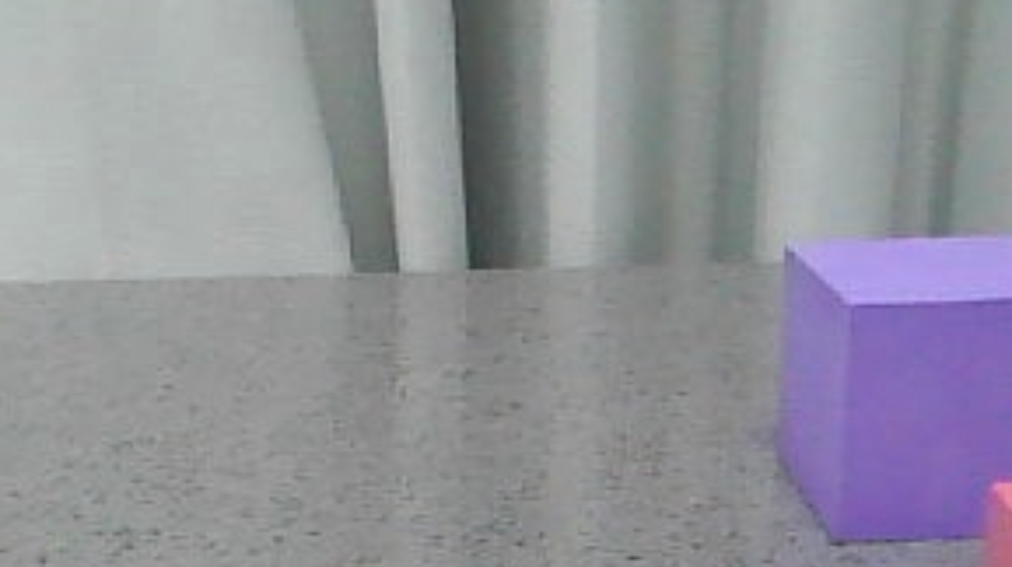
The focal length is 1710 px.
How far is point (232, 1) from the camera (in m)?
0.63
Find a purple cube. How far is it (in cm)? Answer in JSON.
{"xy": [940, 355], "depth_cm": 39.5}
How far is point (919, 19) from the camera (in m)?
0.67
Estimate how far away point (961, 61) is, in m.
0.68
